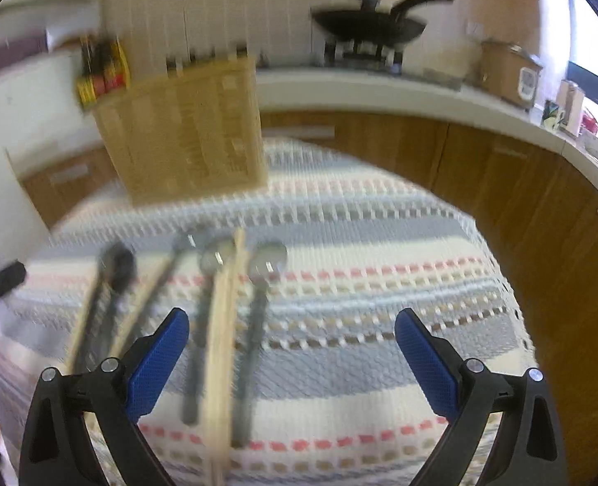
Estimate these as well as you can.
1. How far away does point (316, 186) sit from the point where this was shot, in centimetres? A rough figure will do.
29 centimetres.
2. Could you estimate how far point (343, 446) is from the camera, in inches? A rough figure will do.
5 inches.
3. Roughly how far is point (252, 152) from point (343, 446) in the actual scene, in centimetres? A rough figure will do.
28 centimetres.
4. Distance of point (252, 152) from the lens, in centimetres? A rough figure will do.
26 centimetres.
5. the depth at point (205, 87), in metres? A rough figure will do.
0.19 metres.
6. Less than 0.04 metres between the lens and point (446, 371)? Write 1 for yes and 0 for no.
0
